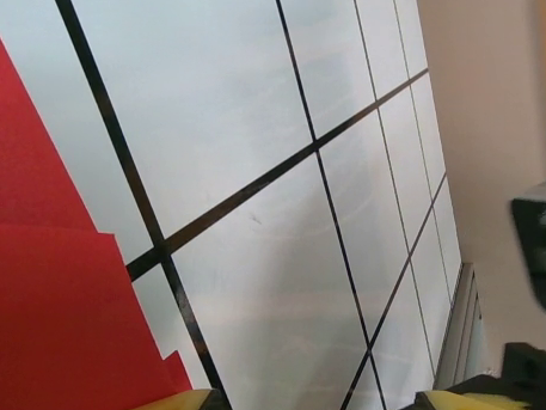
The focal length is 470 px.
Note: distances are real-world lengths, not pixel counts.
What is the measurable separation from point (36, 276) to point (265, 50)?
0.117m

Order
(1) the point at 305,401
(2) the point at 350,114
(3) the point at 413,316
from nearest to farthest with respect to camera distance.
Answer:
(1) the point at 305,401 → (2) the point at 350,114 → (3) the point at 413,316

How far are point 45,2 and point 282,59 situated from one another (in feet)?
0.318

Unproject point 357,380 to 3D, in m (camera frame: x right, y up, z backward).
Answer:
(0.038, -0.078, -0.203)

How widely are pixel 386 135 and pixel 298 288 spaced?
155 millimetres

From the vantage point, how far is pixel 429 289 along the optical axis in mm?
343

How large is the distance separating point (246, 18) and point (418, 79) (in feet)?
0.898

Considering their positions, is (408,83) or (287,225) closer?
(287,225)

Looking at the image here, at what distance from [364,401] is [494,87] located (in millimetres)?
392

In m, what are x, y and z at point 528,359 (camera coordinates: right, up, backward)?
(0.087, -0.052, -0.151)

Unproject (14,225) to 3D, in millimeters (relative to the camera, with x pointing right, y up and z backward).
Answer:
(-41, -3, -78)

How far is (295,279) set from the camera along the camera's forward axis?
0.547 ft

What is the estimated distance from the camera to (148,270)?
10.8 centimetres

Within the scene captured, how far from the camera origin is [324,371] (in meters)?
0.176

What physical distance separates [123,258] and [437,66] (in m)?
0.467

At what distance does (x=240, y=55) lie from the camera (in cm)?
15.4

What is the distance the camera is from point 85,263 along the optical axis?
0.087 metres

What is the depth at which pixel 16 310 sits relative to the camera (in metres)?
0.075

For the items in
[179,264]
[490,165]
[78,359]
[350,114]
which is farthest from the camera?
[490,165]

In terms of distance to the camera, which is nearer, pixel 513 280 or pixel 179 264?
pixel 179 264

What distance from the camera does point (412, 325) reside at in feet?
0.956

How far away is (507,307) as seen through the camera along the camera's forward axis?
0.550 meters

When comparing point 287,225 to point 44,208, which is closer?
point 44,208
